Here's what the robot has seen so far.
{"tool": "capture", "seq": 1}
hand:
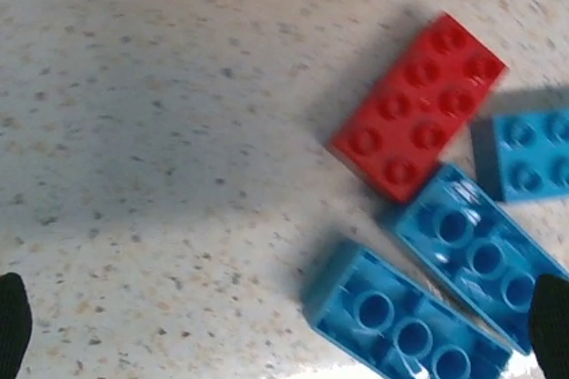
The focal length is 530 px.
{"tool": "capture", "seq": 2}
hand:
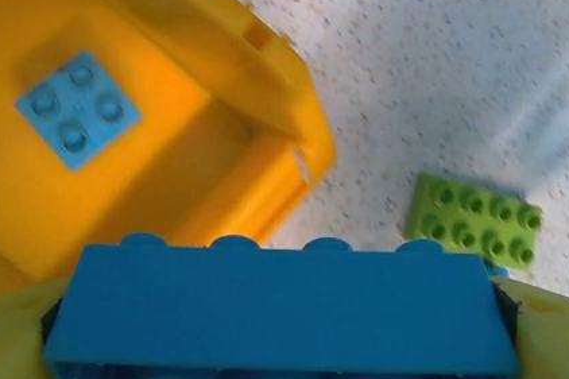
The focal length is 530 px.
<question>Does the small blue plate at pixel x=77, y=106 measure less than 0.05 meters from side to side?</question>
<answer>yes</answer>
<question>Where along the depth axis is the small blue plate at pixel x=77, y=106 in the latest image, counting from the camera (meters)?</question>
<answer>0.185 meters</answer>
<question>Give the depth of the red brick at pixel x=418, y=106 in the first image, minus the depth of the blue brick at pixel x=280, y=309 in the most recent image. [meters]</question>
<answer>0.112 meters</answer>
